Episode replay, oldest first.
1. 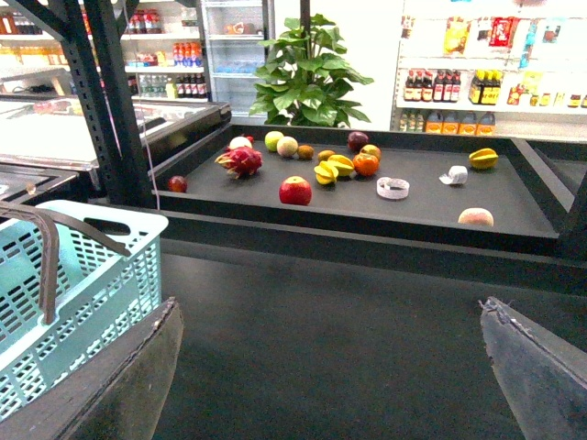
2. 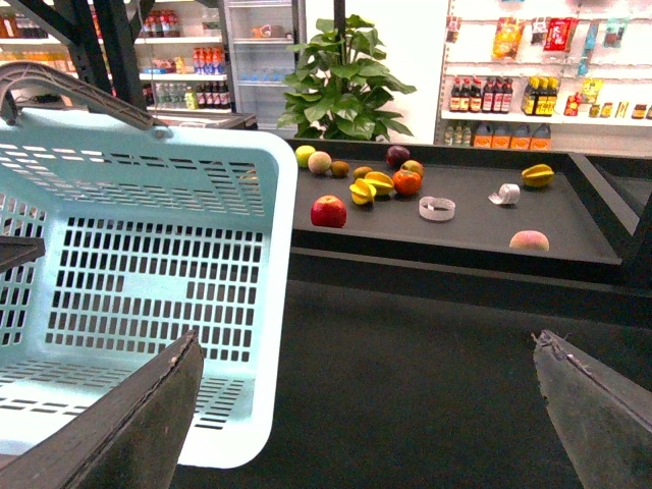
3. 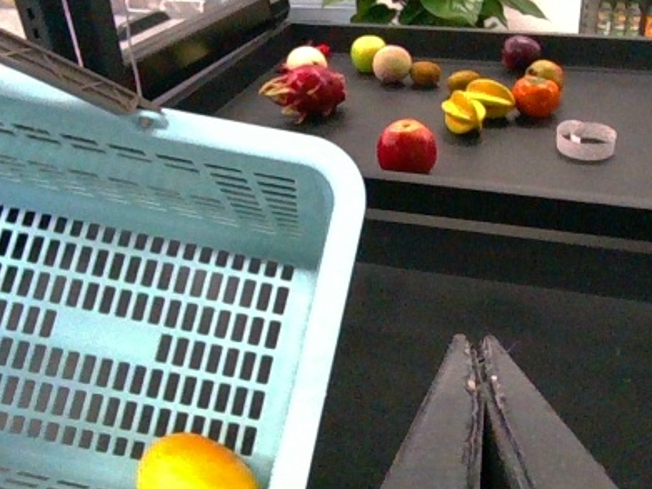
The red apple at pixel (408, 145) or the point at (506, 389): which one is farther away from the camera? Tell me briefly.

The red apple at pixel (408, 145) lies farther out.

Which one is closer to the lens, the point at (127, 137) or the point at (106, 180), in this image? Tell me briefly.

The point at (127, 137).

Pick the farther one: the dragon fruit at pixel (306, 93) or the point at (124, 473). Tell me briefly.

The dragon fruit at pixel (306, 93) is the more distant one.

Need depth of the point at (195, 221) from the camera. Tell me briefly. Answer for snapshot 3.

It's 54.3 cm away.

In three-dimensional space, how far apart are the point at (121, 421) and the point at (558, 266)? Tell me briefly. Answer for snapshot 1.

Just about 84.6 cm.

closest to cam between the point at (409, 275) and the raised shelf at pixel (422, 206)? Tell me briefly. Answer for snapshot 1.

The closer one is the point at (409, 275).

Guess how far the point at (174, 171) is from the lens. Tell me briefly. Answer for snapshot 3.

Approximately 42.9 cm.

